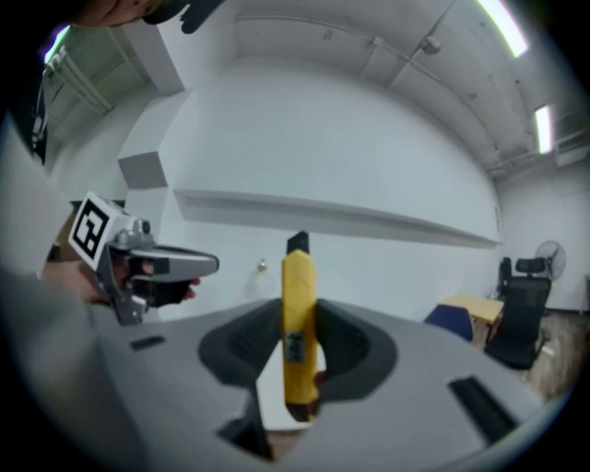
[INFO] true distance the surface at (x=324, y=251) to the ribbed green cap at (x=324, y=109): no ribbed green cap in view
